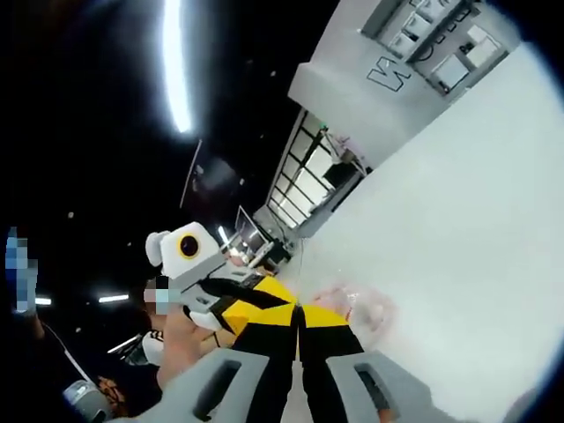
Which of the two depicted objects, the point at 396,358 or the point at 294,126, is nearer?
the point at 396,358

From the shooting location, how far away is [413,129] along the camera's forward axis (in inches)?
70.59

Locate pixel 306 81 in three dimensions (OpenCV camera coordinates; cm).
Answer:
(20.3, -207.8, 224.3)

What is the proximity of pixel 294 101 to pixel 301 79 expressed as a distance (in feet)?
2.276

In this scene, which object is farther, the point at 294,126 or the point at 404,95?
the point at 294,126

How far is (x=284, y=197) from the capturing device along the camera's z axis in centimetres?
555.8

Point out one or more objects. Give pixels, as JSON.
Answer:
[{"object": "bag", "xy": [366, 308]}]

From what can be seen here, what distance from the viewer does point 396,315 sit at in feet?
0.434

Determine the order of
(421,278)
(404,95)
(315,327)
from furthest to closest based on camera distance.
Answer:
(404,95)
(421,278)
(315,327)

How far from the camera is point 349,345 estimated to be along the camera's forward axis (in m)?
0.067

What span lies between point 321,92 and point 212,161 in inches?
89.58

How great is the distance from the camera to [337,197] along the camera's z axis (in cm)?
260.5

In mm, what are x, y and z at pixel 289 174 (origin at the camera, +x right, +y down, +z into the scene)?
(-86, -1230, 4945)

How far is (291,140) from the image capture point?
157.11 inches

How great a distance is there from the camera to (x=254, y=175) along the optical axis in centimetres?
436.3

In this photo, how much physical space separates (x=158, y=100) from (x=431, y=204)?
7.926ft

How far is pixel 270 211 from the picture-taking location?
19.388ft
